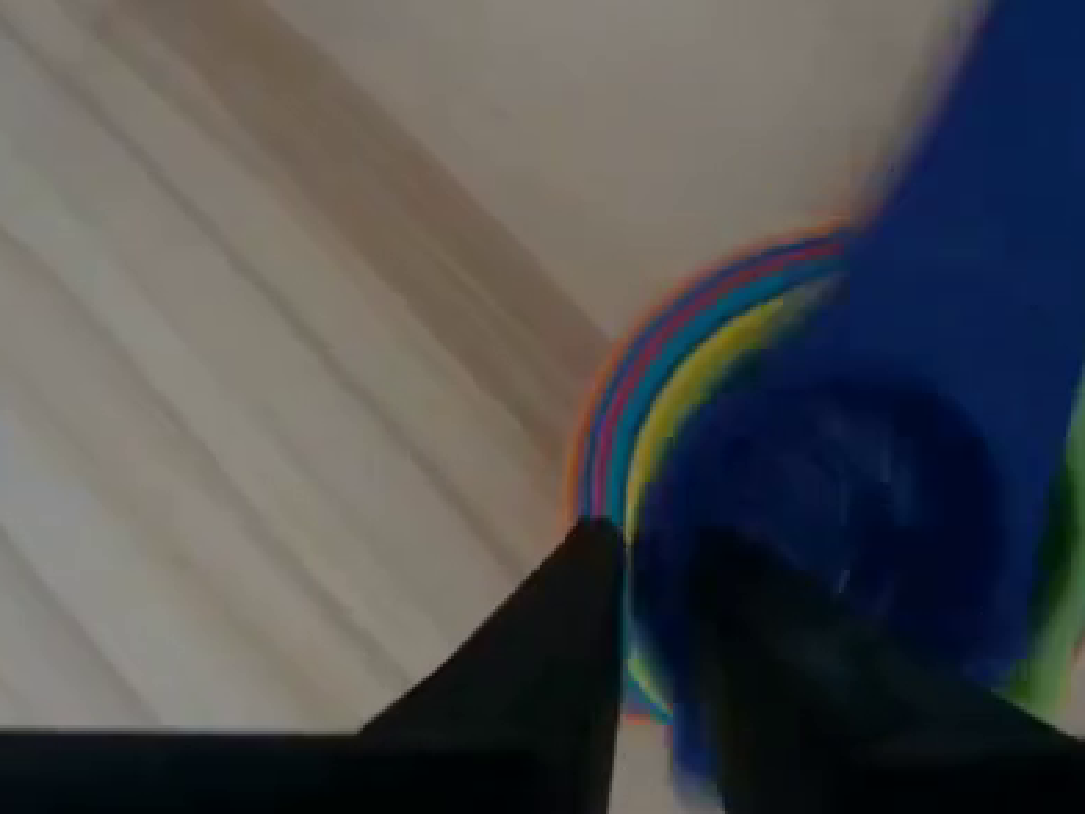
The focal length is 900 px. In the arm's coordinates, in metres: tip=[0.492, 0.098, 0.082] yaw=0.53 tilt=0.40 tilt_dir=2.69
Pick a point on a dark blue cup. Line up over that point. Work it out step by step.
Dark blue cup: pixel (876, 499)
Where the gripper would land: (731, 494)
Error right in the image ≈ 0.025 m
Error up in the image ≈ 0.007 m
Image right, in the arm's axes = (cos(yaw), sin(yaw)) = (cos(0.53), sin(0.53)) = (0.863, 0.506)
Image up, in the arm's axes = (-sin(yaw), cos(yaw)) = (-0.506, 0.863)
Move = error right * image right + error up * image up = 0.025 * (0.863, 0.506) + 0.007 * (-0.506, 0.863) = (0.018, 0.019) m
Goal = tip + move = (0.492, 0.098) + (0.018, 0.019) = (0.510, 0.117) m
Length of the move = sqrt(0.018^2 + 0.019^2) = 0.026 m
Lined up already (within 0.02 m)? 0.026 >= 0.02, so no
